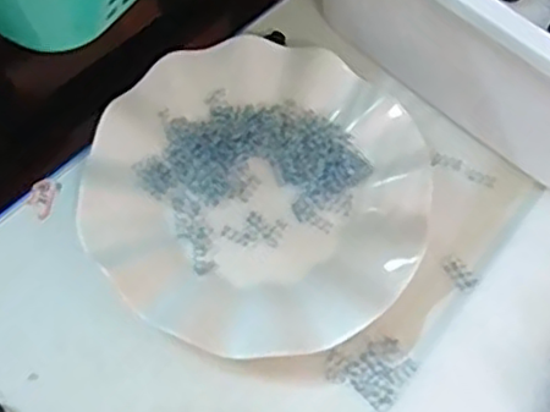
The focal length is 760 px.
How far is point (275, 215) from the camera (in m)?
0.409
